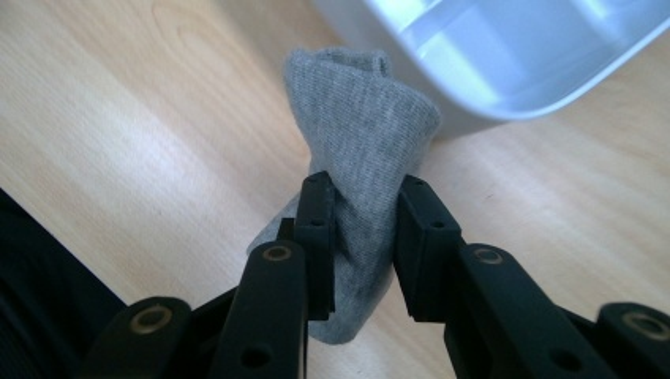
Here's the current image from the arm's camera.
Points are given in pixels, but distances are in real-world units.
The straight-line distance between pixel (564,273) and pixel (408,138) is seventeen centimetres.
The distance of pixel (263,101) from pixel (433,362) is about eighteen centimetres.
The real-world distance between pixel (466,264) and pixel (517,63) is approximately eighteen centimetres.
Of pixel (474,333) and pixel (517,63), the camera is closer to pixel (474,333).
